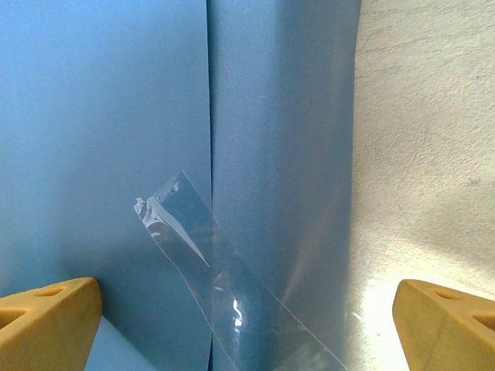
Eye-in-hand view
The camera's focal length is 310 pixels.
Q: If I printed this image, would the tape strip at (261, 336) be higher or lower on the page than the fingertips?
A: lower
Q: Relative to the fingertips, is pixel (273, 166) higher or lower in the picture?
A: higher
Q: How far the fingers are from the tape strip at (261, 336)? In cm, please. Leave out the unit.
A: 1.8
